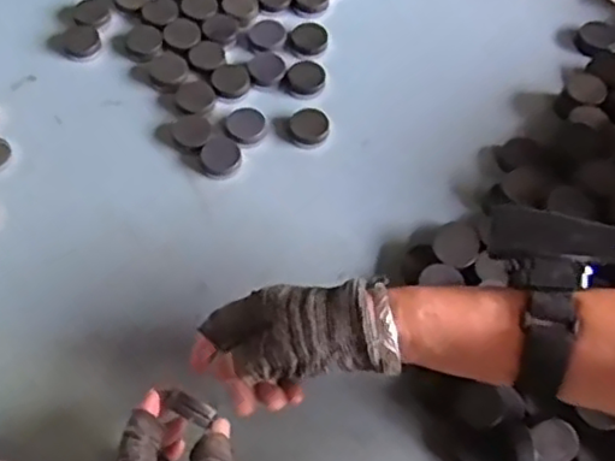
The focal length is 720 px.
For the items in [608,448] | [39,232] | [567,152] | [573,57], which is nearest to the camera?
[608,448]

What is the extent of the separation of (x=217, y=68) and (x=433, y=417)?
1.159 feet

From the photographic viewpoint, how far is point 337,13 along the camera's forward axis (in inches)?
27.73

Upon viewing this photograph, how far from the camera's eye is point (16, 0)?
0.694m

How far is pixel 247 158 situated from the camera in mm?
613

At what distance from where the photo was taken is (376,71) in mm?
675

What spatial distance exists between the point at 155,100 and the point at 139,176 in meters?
0.079

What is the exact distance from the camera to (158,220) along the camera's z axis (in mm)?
579

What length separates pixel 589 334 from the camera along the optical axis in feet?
1.351

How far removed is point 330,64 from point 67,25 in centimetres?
24.7

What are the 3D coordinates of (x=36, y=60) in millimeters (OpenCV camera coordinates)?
(-249, -156, 654)

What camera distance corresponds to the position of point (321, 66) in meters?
0.665

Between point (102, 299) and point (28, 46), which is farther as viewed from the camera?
point (28, 46)

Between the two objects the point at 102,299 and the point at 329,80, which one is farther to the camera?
the point at 329,80

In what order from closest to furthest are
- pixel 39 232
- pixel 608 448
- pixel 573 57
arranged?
pixel 608 448 < pixel 39 232 < pixel 573 57

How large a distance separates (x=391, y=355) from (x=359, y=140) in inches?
10.30

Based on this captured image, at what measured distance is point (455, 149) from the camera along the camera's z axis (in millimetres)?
646

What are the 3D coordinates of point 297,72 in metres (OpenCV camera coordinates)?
(-0.010, -0.138, 0.657)

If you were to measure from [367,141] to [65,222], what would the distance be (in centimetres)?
26.5

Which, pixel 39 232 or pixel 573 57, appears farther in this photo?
pixel 573 57

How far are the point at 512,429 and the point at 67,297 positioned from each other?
0.332 metres

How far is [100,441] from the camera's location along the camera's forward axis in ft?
1.555

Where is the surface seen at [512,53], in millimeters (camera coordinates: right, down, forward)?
(183, -159, 708)
